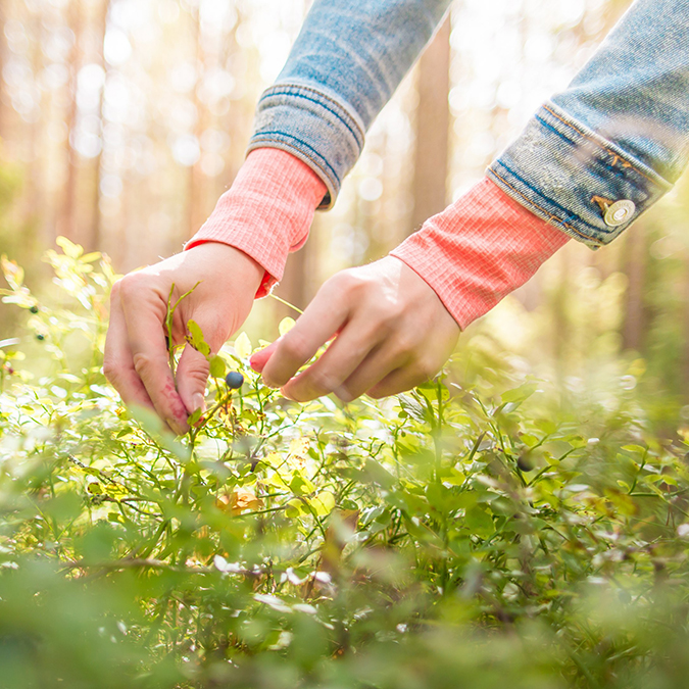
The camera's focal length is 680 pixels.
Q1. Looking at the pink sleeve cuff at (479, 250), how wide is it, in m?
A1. 0.066

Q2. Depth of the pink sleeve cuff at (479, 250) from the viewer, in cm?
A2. 41.3

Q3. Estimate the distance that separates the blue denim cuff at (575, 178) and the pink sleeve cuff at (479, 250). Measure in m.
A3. 0.070

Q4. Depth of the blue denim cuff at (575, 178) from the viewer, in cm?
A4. 40.9

